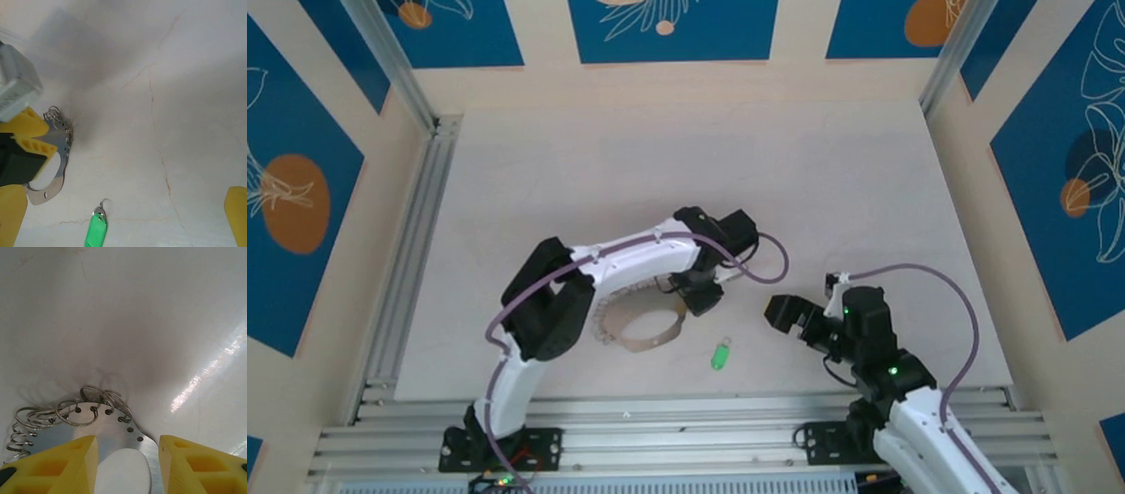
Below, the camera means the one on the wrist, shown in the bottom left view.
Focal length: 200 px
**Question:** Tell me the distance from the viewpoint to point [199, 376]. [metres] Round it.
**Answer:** 0.11m

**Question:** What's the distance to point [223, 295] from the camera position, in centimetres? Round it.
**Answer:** 9cm

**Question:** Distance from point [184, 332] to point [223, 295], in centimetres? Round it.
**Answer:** 2cm

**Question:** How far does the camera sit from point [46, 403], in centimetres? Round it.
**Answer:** 13cm

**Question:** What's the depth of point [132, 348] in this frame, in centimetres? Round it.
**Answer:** 11cm

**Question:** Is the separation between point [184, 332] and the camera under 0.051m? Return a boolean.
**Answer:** false

